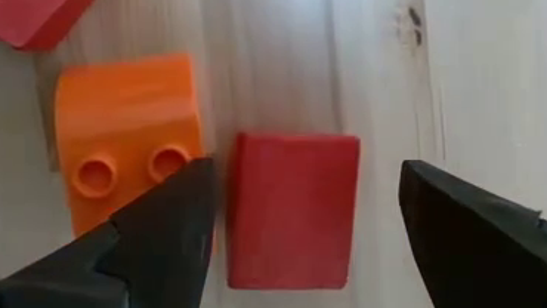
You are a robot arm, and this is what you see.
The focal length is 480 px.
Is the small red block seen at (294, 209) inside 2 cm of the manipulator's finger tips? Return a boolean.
true
